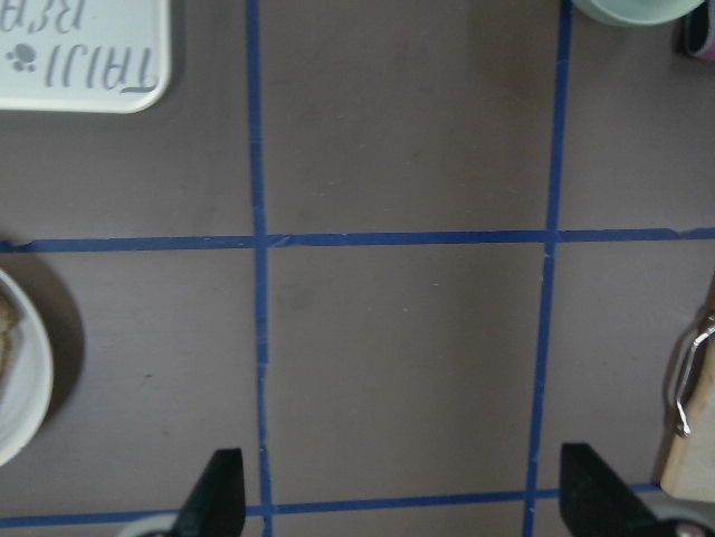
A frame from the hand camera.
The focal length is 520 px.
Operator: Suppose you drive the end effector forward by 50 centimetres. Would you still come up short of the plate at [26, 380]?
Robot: No
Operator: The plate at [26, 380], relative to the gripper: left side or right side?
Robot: Left
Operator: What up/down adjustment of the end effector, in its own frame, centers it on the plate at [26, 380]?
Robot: 6.0 centimetres down
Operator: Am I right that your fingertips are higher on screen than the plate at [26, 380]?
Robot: No
